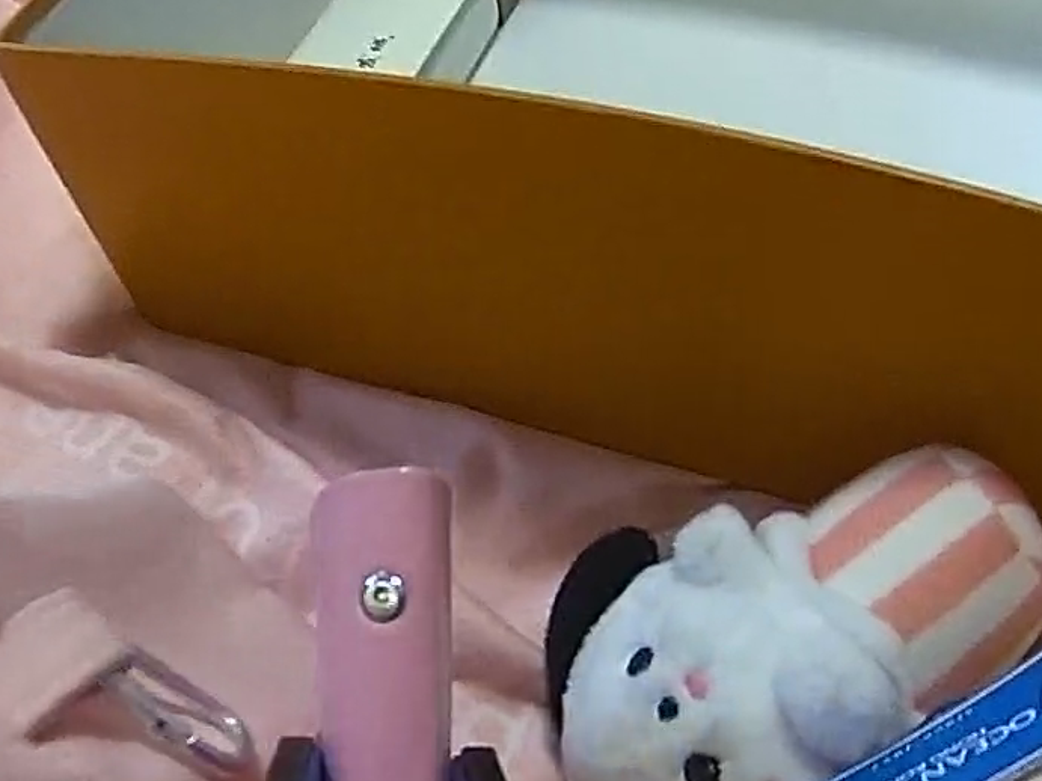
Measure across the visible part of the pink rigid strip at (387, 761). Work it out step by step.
True size ~ 1.4 cm
Edge pixels: (324, 762), (448, 761)
Size in pixels = sqrt((448 - 324)**2 + (762 - 761)**2) = 124 px
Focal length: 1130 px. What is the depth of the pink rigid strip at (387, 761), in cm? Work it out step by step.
Distance = focal length * true size / size in pixels = 1130 * 1.4 / 124 = 12.8 cm
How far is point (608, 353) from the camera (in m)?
0.25
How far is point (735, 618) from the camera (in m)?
0.21
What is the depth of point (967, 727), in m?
0.17
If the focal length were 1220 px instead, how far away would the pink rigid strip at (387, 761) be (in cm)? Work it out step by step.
Distance = focal length * true size / size in pixels = 1220 * 1.4 / 124 = 13.8 cm
